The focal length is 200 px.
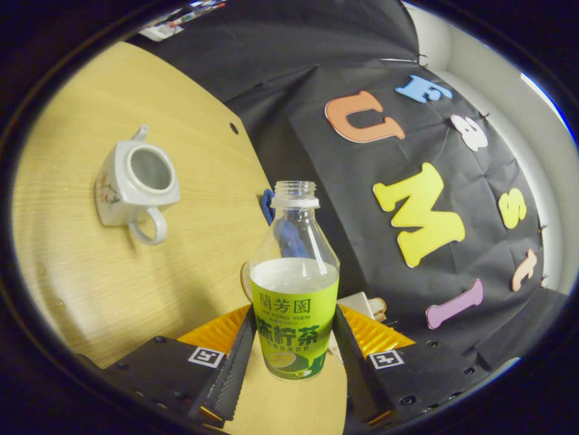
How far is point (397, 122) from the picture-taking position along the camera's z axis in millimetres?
683

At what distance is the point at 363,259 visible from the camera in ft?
2.12

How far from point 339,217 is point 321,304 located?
1.971 ft

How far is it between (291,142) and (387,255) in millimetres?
631

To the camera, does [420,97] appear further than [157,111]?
Yes

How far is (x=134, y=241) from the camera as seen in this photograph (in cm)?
15.7

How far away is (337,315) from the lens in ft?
0.39

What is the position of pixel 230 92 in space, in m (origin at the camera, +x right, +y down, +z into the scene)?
(-0.328, -0.763, 0.795)

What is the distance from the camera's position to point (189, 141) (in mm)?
371

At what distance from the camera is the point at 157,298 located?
13.9 centimetres

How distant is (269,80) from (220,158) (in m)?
0.74

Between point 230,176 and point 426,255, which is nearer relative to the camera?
point 230,176

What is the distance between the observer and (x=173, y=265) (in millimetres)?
185

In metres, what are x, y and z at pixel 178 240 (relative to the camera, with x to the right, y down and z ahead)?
(-0.142, 0.032, 0.217)

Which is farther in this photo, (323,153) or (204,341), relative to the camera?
(323,153)

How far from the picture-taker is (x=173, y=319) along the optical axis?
13.9 cm

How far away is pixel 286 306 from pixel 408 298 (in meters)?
0.72

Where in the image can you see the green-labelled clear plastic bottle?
(295, 290)
